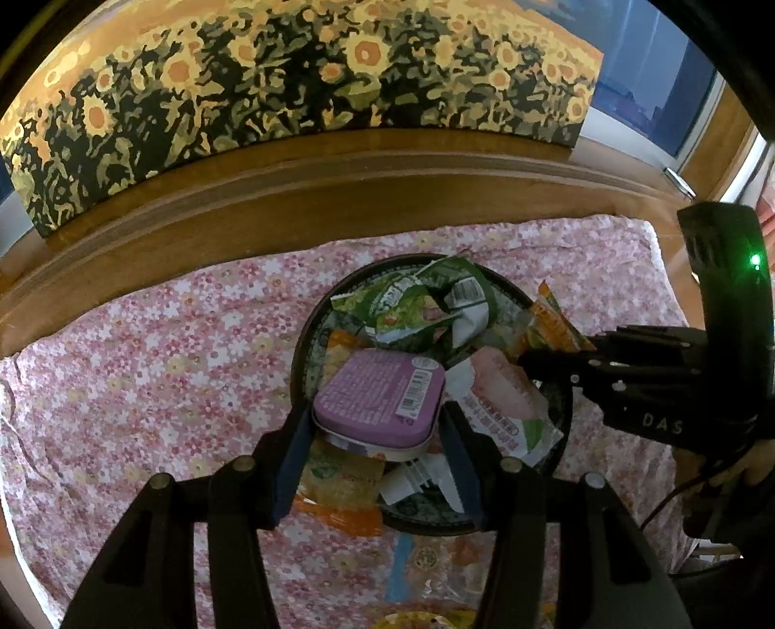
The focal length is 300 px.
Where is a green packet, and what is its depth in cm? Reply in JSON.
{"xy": [426, 300], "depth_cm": 15.7}
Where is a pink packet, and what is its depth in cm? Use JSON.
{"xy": [499, 392], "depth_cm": 14.1}
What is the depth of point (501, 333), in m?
0.17
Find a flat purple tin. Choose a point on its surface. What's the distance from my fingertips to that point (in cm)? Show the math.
Where the fingertips would meet: pixel (373, 406), depth ≈ 13.1 cm
Flat purple tin: pixel (380, 396), depth ≈ 11.0 cm
Ahead = object depth - fingertip depth = 11.0 - 13.1 = -2.1 cm
Right of the fingertips ≈ 0.3 cm
Down from the fingertips ≈ -0.9 cm
Total distance = sqrt(ahead^2 + right^2 + down^2) = sqrt((-2.1)^2 + 0.3^2 + (-0.9)^2) = 2.3 cm
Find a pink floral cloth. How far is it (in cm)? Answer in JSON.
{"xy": [169, 349], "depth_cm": 15.8}
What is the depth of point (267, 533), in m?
0.12
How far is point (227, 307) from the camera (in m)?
0.17
